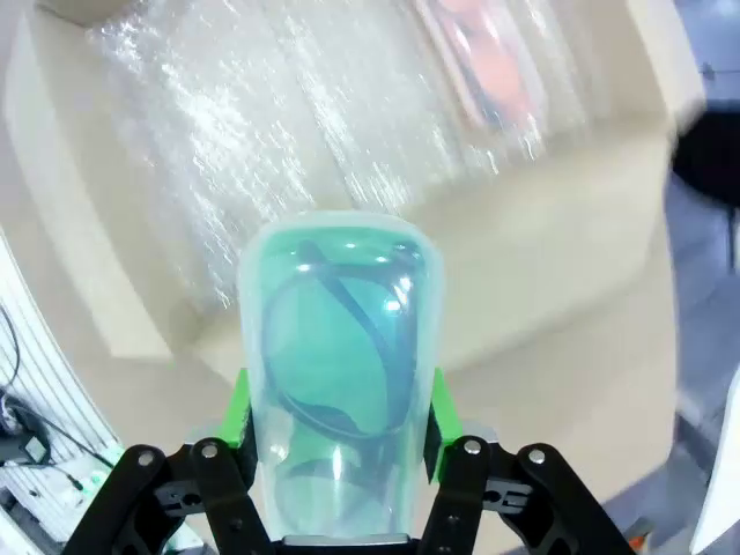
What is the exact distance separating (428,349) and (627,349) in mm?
353

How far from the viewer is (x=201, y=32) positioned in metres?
0.256

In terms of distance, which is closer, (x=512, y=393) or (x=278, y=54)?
(x=278, y=54)

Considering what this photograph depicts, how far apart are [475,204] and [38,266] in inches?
14.88

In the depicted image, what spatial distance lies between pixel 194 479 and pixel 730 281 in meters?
1.983

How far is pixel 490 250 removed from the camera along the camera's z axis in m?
0.237

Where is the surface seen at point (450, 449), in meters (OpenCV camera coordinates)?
(0.022, 0.045, 0.108)

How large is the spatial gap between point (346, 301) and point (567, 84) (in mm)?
281

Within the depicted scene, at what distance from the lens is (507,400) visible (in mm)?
375

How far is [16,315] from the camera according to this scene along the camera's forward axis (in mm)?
463

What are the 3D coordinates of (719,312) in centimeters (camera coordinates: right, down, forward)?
(149.0, 11.5, 134.5)

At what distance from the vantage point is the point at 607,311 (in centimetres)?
35.7

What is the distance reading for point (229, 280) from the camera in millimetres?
293

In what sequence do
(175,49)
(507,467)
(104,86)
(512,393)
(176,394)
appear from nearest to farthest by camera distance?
(507,467) < (104,86) < (175,49) < (176,394) < (512,393)

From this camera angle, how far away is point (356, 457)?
127mm

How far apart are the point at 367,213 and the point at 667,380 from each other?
39.5 centimetres

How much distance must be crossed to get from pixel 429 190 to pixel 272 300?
211 millimetres

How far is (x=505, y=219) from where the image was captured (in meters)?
0.226

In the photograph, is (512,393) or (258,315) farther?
(512,393)

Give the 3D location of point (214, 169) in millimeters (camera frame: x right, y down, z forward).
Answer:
(-115, -86, 288)

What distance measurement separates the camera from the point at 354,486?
12.8 centimetres

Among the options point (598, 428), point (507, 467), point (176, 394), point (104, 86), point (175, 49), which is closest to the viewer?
point (507, 467)
